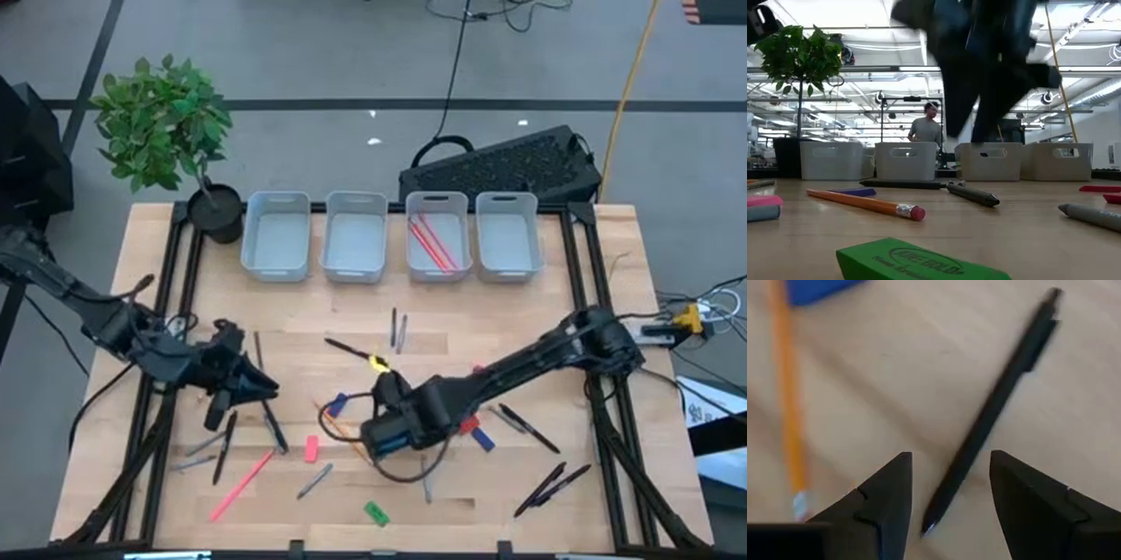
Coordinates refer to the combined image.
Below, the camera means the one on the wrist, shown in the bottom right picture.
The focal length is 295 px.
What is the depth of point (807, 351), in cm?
16.7
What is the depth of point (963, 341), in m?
0.161
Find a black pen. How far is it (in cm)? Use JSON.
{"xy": [993, 410], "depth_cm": 15.7}
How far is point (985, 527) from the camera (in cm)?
16.2
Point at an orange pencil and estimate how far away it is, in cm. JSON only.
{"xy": [785, 375], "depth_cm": 16.8}
